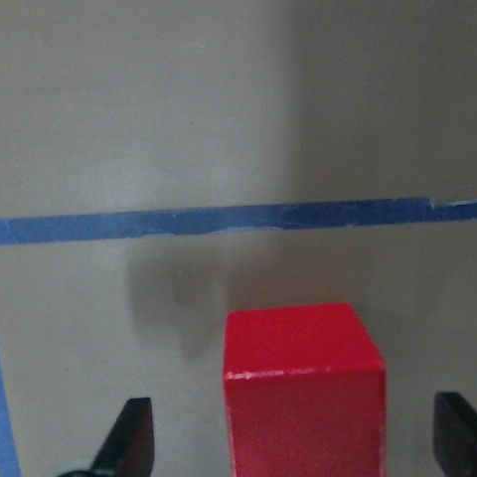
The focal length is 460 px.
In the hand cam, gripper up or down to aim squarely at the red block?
Up

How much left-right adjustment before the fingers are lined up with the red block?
Right by 0.3cm

